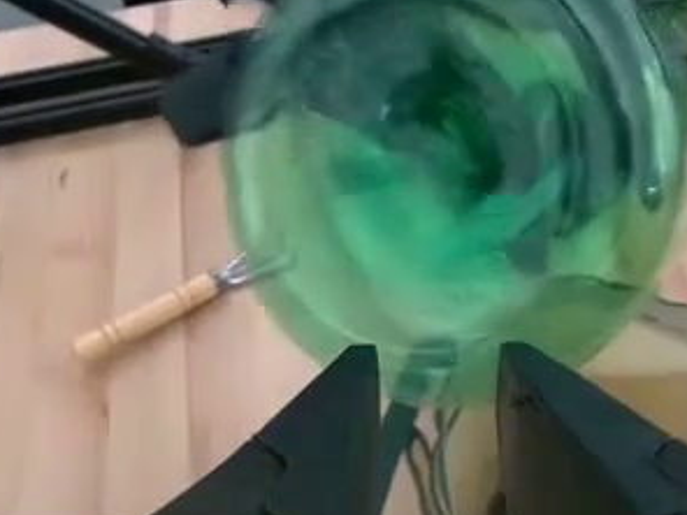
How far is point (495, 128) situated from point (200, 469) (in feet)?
1.075

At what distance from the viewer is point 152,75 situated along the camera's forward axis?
645mm

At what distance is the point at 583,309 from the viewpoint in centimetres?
13.0

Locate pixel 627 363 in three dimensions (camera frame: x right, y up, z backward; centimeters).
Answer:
(11.2, -4.1, -29.1)

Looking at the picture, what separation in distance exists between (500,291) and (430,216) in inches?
0.74

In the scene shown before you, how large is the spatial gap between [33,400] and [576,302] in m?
0.403

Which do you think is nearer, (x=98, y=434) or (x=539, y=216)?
(x=539, y=216)

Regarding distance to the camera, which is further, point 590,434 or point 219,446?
point 219,446

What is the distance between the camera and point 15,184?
0.592m

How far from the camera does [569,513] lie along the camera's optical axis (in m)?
0.077

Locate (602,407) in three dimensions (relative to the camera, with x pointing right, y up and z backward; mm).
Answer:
(29, -16, -82)

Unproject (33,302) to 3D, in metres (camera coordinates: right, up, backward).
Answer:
(-0.204, -0.030, -0.507)

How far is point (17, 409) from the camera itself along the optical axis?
1.484 ft

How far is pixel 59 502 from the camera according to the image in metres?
0.410

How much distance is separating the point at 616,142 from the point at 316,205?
55mm

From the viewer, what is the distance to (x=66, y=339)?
0.483 meters

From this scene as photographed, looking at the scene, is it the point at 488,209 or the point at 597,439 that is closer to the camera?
the point at 597,439

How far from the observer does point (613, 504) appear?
0.220 ft

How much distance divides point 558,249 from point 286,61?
60mm

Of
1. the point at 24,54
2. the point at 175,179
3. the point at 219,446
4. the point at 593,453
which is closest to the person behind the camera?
the point at 593,453

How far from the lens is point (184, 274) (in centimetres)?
50.9

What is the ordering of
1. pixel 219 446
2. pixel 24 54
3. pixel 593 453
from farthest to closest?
1. pixel 24 54
2. pixel 219 446
3. pixel 593 453

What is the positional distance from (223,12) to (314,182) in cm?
63.7
